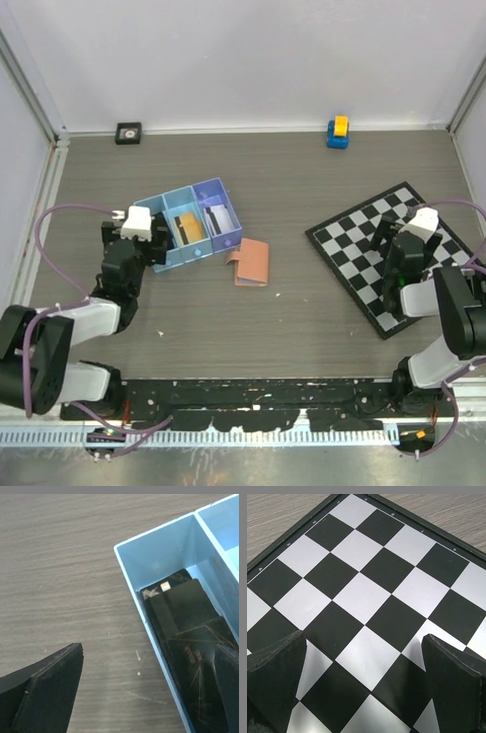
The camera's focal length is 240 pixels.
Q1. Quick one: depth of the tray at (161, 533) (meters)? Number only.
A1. 0.205

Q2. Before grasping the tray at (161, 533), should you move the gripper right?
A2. Yes

